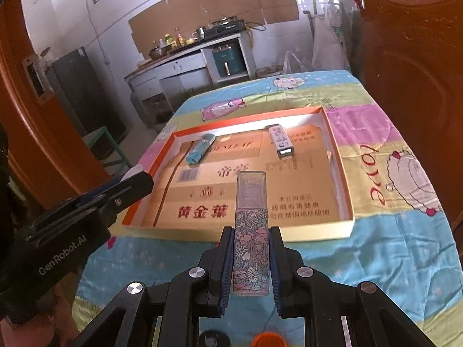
From the viewpoint of this photo, the patterned lighter at (252, 249) is 108 millimeters away.
The true width of the patterned lighter at (252, 249) is 19 millimeters.
